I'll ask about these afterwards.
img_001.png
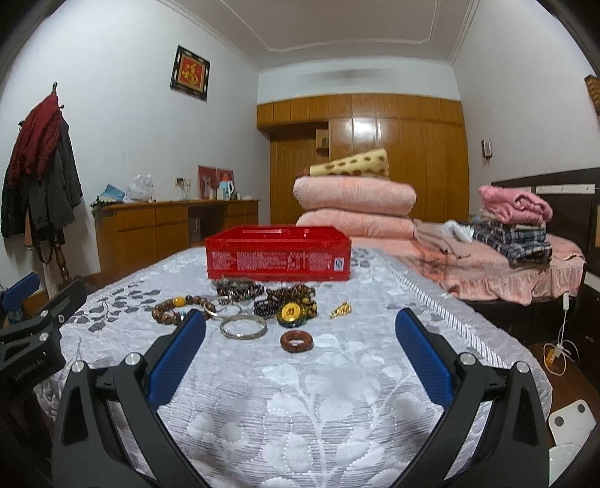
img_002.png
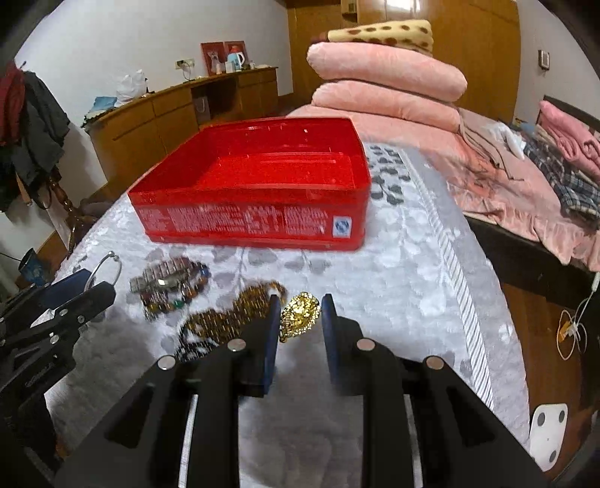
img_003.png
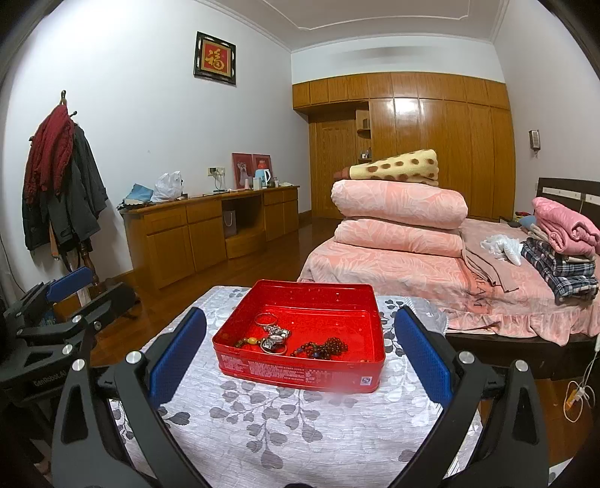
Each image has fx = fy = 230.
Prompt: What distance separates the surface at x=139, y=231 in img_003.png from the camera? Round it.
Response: 138 centimeters

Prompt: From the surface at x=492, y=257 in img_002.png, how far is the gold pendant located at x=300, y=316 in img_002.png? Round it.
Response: 88 centimeters

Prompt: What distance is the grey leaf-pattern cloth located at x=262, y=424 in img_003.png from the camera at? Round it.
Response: 23 centimeters

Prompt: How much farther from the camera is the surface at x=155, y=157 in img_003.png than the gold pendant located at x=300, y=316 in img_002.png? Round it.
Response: 155 centimeters

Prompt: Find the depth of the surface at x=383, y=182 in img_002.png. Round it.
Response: 29 centimeters

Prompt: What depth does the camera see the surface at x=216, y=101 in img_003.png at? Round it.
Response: 212 centimeters

